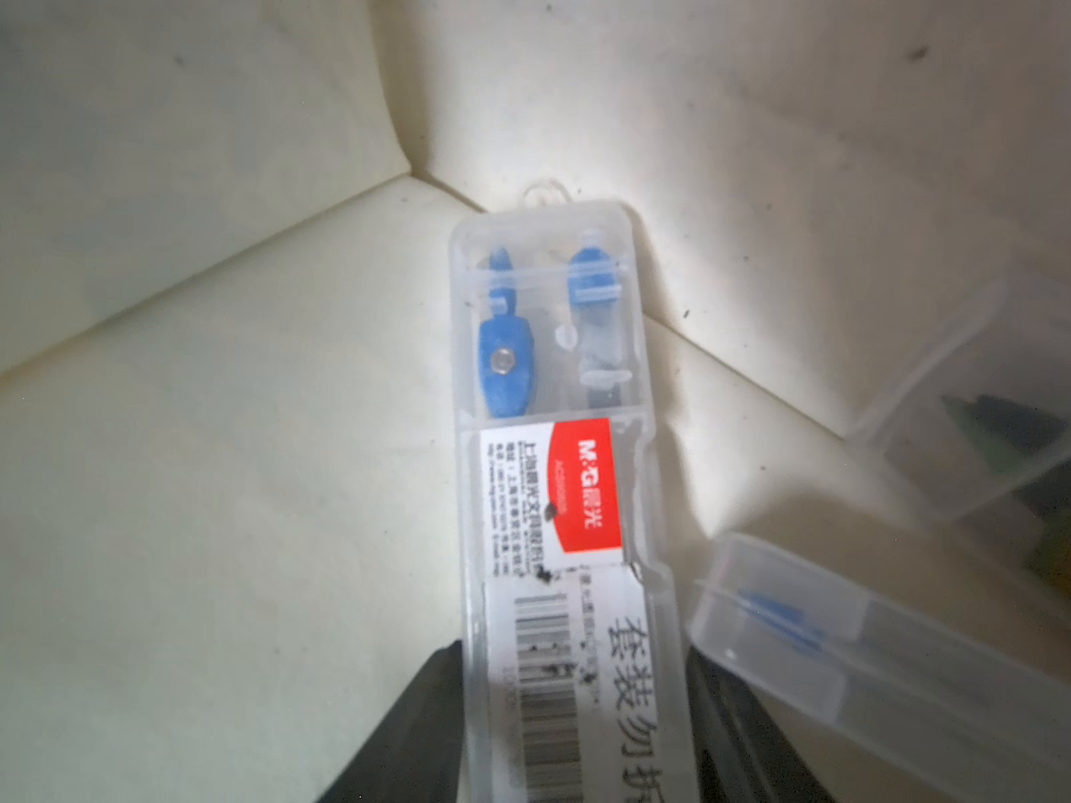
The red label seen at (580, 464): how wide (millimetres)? About 13 millimetres
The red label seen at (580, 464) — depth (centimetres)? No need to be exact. About 9 centimetres
